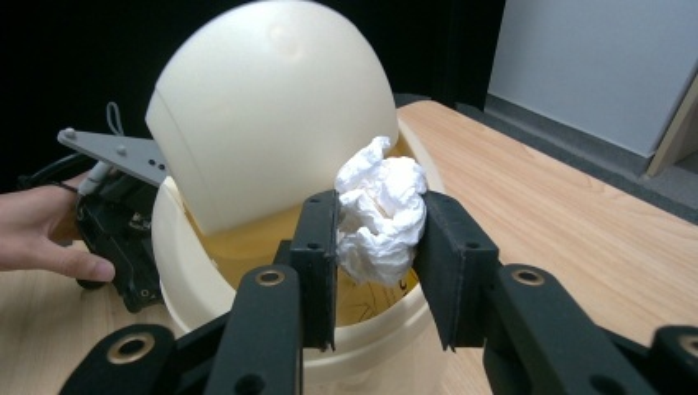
Please report the distance between the lens and point (573, 50). In inches, please. -> 53.1 inches.
Can you see the domed lid? Return a boolean. -> True
Figure out whether point (679, 262) or the crumpled white tissue is nearer the camera. Not visible? Then just say "can't see it". -> The crumpled white tissue.
